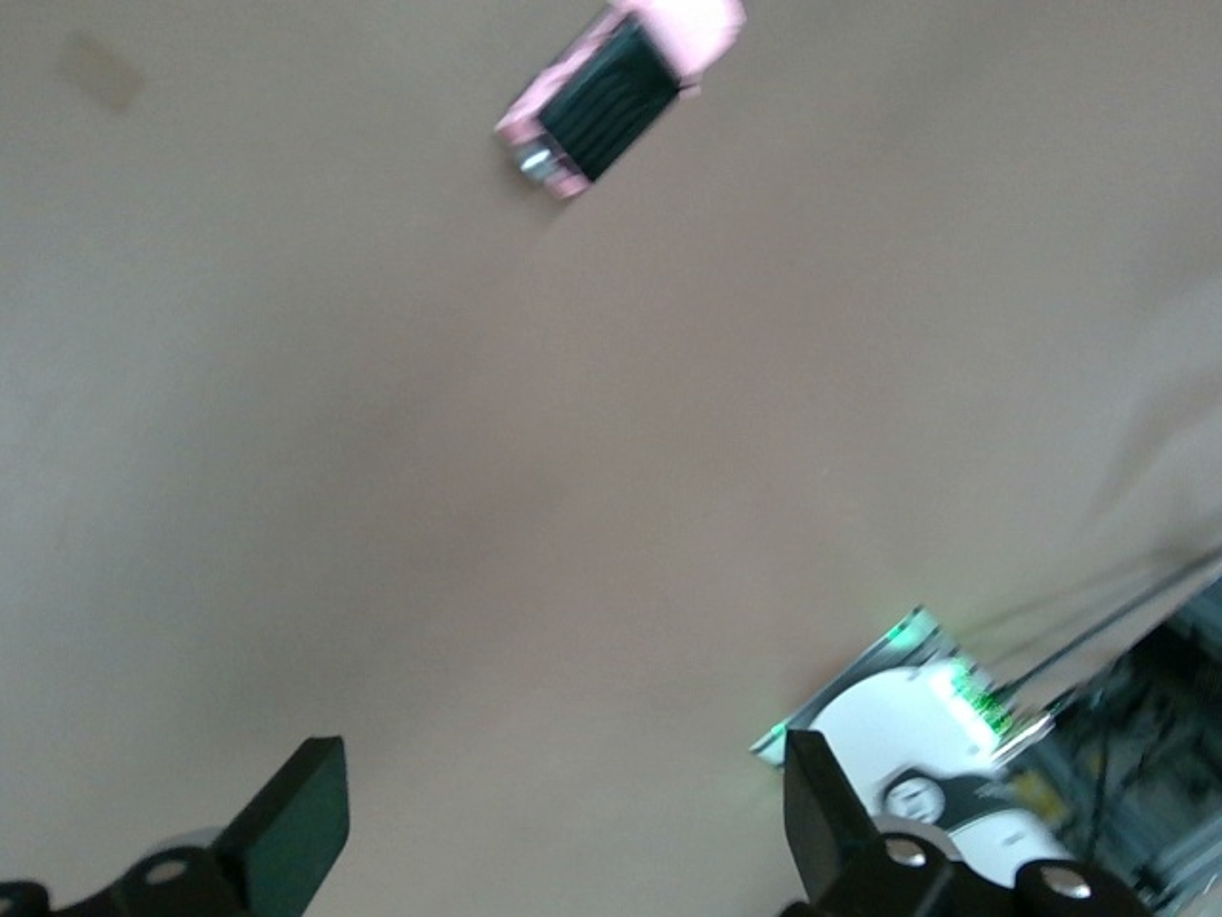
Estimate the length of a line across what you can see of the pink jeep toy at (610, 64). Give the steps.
Real size ≈ 5.5 cm
Edge pixels: (581, 36), (660, 114)
Size in the image = sqrt((660 - 581)^2 + (114 - 36)^2) = 111 px
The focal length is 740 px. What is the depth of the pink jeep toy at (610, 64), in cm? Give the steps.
Depth = focal length * real size / size in the image = 740 * 5.5 / 111 = 36.7 cm
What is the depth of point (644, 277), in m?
0.44
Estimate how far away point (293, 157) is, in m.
0.36
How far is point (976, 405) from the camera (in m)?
0.54
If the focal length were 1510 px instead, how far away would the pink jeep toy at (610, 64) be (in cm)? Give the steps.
Depth = focal length * real size / size in the image = 1510 * 5.5 / 111 = 74.8 cm
